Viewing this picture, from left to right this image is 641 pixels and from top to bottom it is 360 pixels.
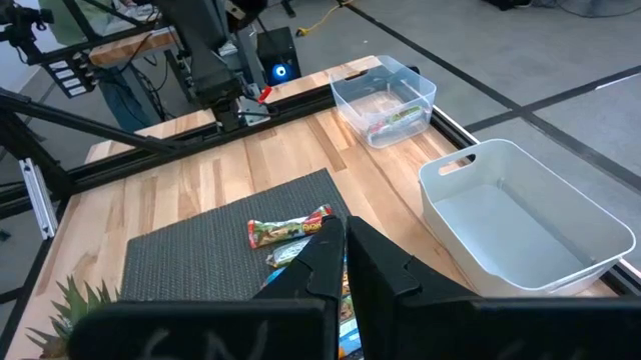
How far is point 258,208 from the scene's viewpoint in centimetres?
54.4

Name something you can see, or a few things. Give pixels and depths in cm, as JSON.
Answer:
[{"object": "white bin", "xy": [521, 216], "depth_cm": 43.5}]

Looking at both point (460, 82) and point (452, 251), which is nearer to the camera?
point (452, 251)

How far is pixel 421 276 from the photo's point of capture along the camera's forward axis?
0.219 ft

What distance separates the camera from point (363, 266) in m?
0.082

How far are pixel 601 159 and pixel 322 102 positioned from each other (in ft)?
5.196

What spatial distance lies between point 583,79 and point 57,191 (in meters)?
2.677

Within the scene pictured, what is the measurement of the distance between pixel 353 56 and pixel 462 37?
3.089 feet

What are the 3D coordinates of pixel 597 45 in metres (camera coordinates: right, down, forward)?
(1.990, -0.933, 2.294)

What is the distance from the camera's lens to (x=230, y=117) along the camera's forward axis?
2.252 ft

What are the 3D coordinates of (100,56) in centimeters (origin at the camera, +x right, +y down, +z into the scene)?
(-96.6, -53.5, 143.6)

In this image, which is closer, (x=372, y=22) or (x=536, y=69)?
(x=536, y=69)

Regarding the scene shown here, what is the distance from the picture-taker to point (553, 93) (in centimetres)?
198.9

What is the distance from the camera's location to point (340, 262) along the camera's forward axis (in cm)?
7.3

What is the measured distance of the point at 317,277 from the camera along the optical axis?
66 millimetres

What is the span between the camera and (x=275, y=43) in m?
2.078

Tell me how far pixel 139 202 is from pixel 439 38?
9.583 feet

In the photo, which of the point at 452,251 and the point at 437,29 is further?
the point at 437,29
